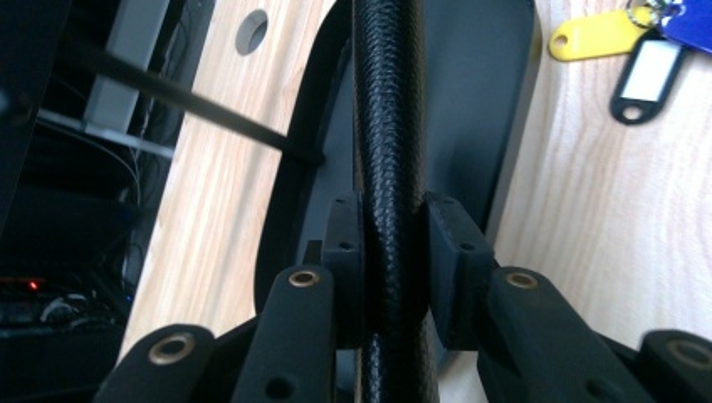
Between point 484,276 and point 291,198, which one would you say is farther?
point 291,198

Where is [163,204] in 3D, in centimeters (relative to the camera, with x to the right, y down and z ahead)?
(-21.8, 0.2, 41.1)

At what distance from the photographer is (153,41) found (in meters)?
1.47

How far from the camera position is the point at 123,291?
4.969 feet

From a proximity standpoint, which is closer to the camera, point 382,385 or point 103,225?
point 382,385

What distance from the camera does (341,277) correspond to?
0.07 meters

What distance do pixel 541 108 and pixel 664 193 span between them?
72 mm

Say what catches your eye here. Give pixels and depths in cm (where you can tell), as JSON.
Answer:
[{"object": "black braided cable", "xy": [387, 126]}, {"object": "black tray", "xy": [496, 101], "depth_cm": 21.6}]

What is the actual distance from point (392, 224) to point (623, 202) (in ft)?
0.50

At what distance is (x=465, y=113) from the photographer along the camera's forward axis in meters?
0.23

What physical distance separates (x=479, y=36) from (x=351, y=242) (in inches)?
8.07

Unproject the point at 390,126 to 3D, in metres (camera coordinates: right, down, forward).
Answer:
(0.008, -0.017, 0.085)

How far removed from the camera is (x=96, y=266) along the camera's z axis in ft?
5.17

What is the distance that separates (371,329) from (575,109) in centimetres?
17.6

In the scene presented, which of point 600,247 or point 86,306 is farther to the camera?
point 86,306

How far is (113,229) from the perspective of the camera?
4.790ft

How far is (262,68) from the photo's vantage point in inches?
13.88

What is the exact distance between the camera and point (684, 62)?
17.1 cm
